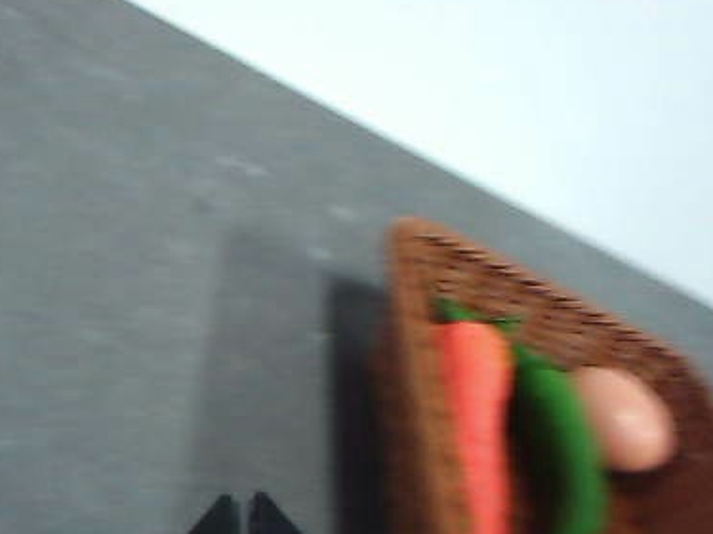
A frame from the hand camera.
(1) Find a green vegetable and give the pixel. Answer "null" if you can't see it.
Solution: 565,460
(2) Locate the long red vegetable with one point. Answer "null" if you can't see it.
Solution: 475,433
